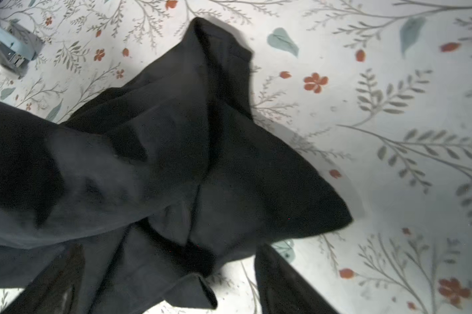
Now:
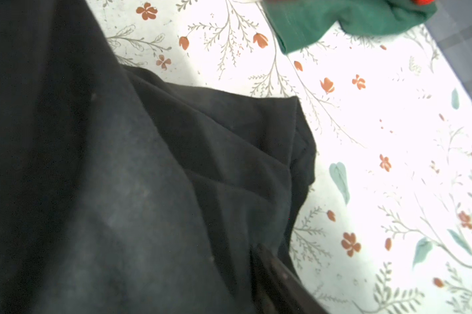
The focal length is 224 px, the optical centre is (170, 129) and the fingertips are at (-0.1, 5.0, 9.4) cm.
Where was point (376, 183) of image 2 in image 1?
[323, 15]
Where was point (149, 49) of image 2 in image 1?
[109, 74]
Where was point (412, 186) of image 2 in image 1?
out of view
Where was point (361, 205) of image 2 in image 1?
[314, 44]
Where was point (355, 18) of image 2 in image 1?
out of view
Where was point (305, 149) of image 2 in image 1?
[224, 45]
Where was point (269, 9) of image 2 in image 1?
out of view
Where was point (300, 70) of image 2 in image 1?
out of view
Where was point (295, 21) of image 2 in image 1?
out of view
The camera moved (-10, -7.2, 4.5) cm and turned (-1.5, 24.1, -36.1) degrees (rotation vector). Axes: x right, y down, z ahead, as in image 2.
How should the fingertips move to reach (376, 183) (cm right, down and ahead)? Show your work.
Match in image 1: (323, 15)
Lens distortion: small
Corrected for the turn = (323, 15) rotated by (1.5, -24.1, 36.1) degrees = (246, 97)
Parallax in x = 246 - 376 = -130 px
Pixels from centre = 246 - 170 = 76 px
Depth = (focal length · move right - pixels from centre · move ahead) / parallax = (224 · (-10) - 76 · 4.5) / (-130) = (-2240 - 342) / (-130) = -2582 / (-130) = 19.9 cm
Right of the camera ≈ 18.4 cm
Down from the camera ≈ 4.5 cm
Offset = (right, down, depth) - fingertips = (18.4, 4.5, 19.9) - (-0.1, 5.0, 9.4) = (18.5, -0.5, 10.5) cm
Between the fingers? no
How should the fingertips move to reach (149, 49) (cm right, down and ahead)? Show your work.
Match in image 1: (109, 74)
Lens distortion: small
Corrected for the turn = (109, 74) rotated by (1.5, -24.1, 36.1) degrees = (55, -6)
Parallax in x = 55 - 149 = -94 px
Pixels from centre = 55 - 170 = -115 px
Depth = (focal length · move right - pixels from centre · move ahead) / parallax = (224 · (-10) - (-115) · 4.5) / (-94) = (-2240 - (-517.5)) / (-94) = -1722.5 / (-94) = 18.3 cm
Right of the camera ≈ -1.8 cm
Down from the camera ≈ -6.1 cm
Offset = (right, down, depth) - fingertips = (-1.8, -6.1, 18.3) - (-0.1, 5.0, 9.4) = (-1.7, -11.1, 8.9) cm
Between the fingers? no
